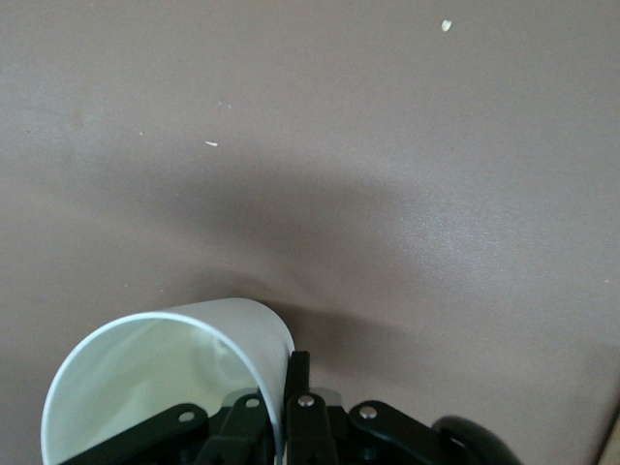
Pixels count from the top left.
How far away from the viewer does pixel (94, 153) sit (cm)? 19.8 cm.
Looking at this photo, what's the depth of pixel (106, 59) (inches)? 7.7 in.
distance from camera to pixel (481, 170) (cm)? 17.7 cm.
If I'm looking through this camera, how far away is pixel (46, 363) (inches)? 8.1 in.
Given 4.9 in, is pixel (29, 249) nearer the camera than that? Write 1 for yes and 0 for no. 0
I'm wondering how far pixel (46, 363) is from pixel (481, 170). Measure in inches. 9.9 in.
